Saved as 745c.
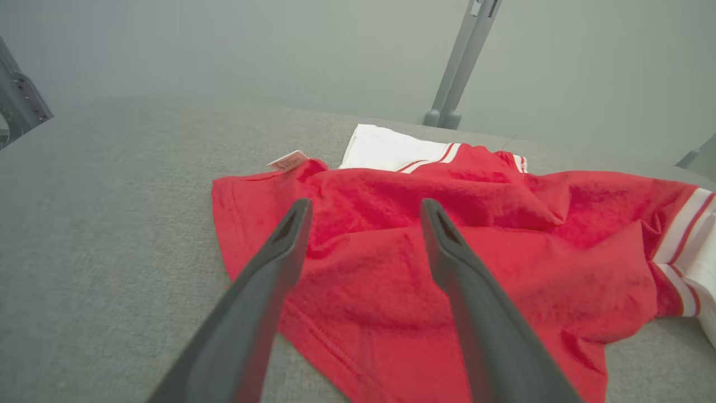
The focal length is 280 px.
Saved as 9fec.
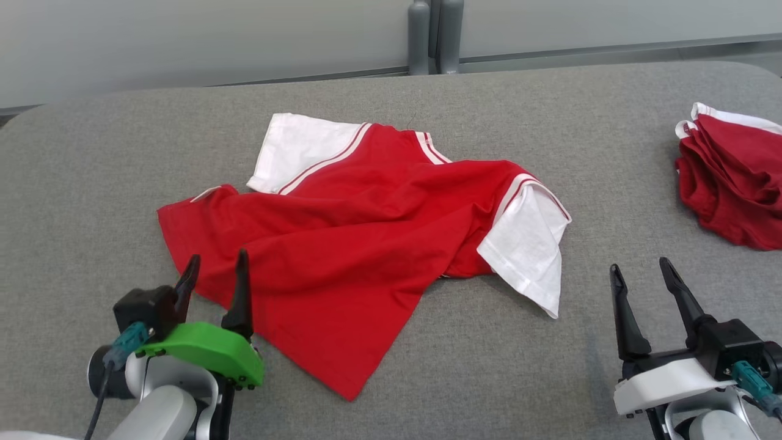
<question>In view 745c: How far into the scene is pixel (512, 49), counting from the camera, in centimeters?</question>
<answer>55.8</answer>
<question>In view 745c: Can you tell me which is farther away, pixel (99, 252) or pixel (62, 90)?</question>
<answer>pixel (62, 90)</answer>
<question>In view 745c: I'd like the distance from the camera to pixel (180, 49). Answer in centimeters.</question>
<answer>52.1</answer>
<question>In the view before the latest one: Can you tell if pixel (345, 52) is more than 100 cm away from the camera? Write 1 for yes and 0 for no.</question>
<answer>0</answer>
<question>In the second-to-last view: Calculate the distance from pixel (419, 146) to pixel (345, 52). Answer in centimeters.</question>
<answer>34.0</answer>
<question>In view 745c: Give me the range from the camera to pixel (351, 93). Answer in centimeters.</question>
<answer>60.6</answer>
